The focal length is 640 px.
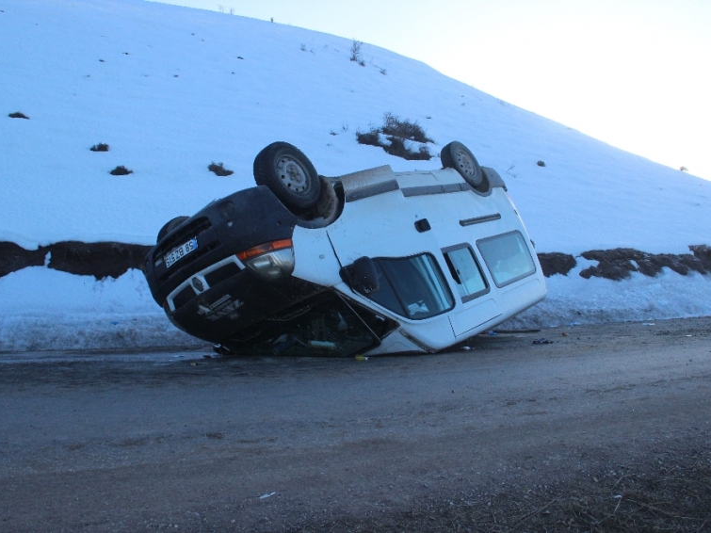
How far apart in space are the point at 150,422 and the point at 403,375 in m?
2.45

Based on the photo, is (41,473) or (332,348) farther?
(332,348)

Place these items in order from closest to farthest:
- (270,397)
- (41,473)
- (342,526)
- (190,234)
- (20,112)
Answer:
1. (342,526)
2. (41,473)
3. (270,397)
4. (190,234)
5. (20,112)

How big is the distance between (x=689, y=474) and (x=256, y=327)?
4602 millimetres

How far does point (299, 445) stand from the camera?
11.6ft

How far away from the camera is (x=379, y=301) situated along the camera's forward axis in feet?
21.2

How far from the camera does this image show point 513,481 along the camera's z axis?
9.84 feet

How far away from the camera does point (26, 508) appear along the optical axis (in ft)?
8.47

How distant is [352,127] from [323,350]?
65.8ft

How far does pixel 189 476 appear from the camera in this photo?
2.99 m

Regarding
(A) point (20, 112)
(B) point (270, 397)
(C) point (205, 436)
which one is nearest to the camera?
(C) point (205, 436)

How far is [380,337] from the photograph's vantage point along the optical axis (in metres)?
6.72

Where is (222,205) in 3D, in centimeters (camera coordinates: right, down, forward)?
(-124, -57, 591)

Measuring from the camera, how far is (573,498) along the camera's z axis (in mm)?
2787

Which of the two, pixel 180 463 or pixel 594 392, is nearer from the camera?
pixel 180 463

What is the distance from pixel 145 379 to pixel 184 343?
4037mm

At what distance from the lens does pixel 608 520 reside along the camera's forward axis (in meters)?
2.57

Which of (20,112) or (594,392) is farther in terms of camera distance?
(20,112)

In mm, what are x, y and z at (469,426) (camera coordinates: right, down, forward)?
(706, 990, 3953)

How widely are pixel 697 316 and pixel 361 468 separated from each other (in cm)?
1268

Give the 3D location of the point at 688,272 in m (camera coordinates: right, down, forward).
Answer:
(8.70, 0.16, 16.68)

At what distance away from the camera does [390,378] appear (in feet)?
18.2

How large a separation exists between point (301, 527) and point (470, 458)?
118cm
